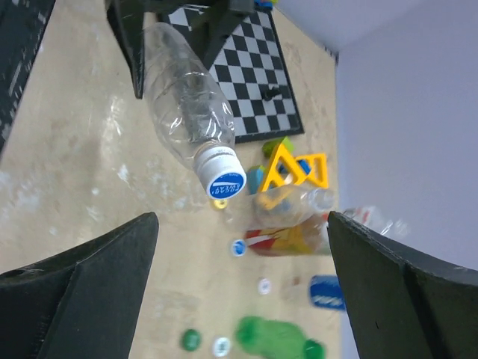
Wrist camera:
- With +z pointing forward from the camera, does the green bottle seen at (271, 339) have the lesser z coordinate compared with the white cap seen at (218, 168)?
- No
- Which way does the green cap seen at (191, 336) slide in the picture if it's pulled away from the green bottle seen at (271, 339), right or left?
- Left
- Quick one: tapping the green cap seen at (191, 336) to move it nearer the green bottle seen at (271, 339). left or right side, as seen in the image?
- Left
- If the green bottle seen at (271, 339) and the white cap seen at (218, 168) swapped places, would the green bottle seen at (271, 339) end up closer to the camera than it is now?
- Yes
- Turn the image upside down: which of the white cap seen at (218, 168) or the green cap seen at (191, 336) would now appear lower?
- The white cap
